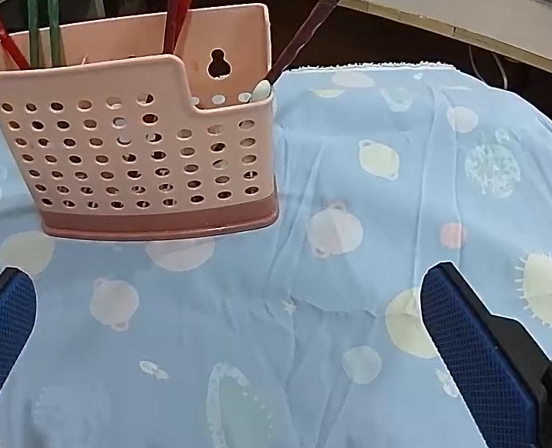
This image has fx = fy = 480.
From where the picture was taken, the surface at x=230, y=259 is about 33.1cm away.
Relative to the camera, the surface at x=126, y=328 sits at a depth of 29.6cm.
In the depth comparison of the surface at x=419, y=167 and the surface at x=378, y=31, the closer one is the surface at x=419, y=167.
Seen from the camera, the surface at x=374, y=103 lies at a depth of 40.6cm.
The surface at x=323, y=397 sits 27.1cm from the camera.
The z-distance from the camera to the surface at x=83, y=105 is 25.9cm.
